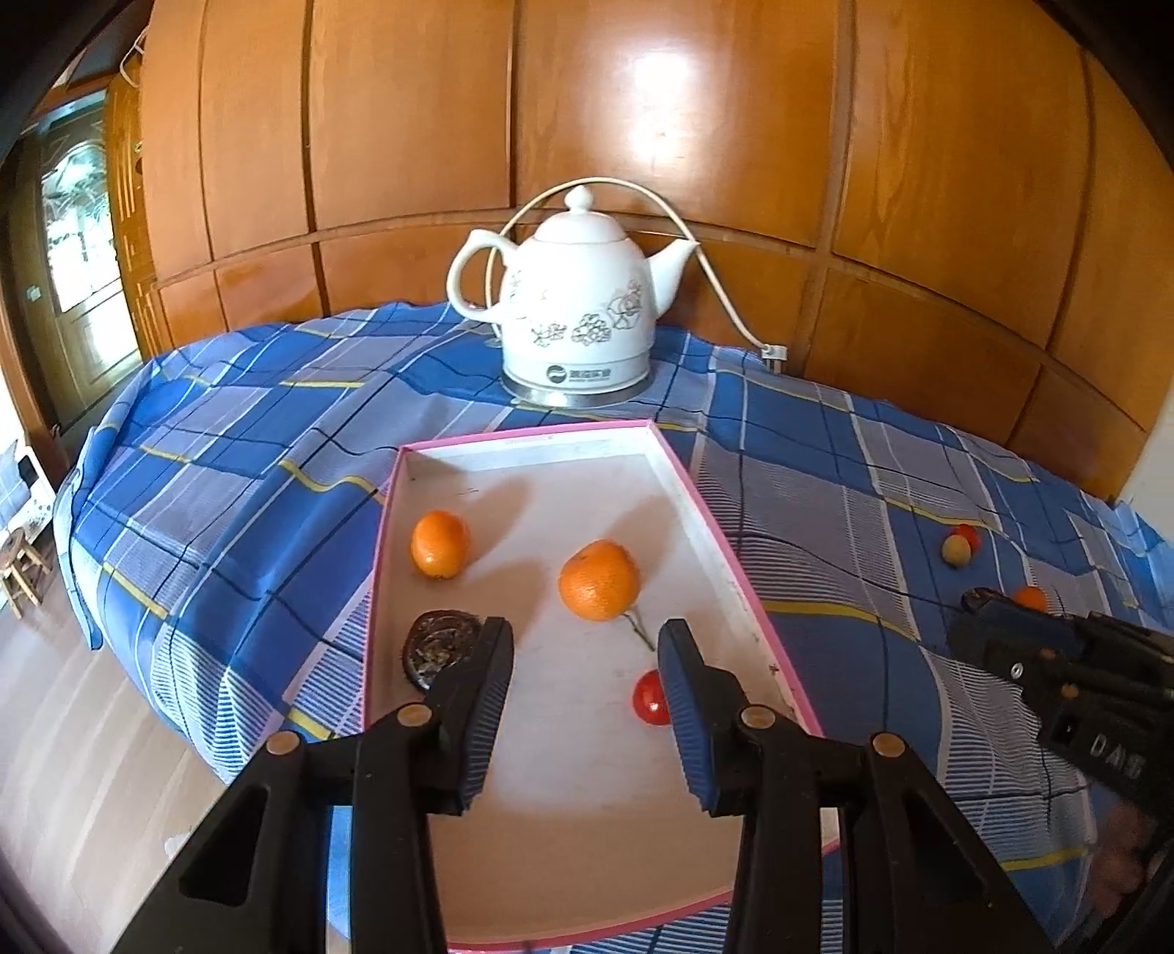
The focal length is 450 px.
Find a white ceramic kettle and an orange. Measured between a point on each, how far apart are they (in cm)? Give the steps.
White ceramic kettle: pixel (580, 306), depth: about 34.2 cm
Orange: pixel (601, 577), depth: about 21.2 cm
Difference in the image plane: about 20.0 cm
Depth difference = 34.2 - 21.2 = 13.0 cm
Distance = sqrt(difference in the image plane^2 + depth difference^2) = sqrt(20.0^2 + 13.0^2) = 23.9 cm
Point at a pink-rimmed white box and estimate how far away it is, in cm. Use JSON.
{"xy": [585, 836], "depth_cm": 15.0}
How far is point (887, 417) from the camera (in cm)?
43.4
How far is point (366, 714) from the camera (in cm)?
15.9
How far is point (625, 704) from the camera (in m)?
0.20
